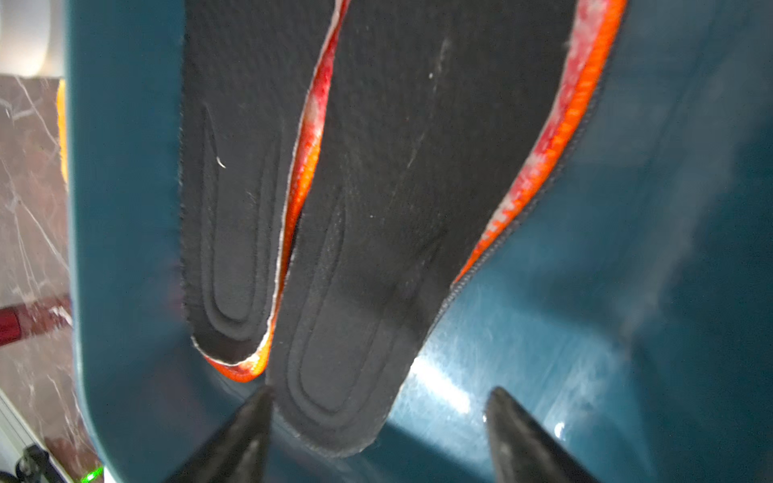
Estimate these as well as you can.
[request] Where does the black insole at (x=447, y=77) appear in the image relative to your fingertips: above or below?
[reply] The black insole at (x=447, y=77) appears above the fingertips in the image.
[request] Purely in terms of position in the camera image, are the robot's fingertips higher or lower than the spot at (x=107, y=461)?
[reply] The robot's fingertips are higher in the camera image.
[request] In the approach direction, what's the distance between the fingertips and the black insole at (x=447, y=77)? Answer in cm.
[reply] 4.3 cm or so.
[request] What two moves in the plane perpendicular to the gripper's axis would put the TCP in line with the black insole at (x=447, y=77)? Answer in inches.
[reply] Shift 0.9 in right and 3.7 in up.
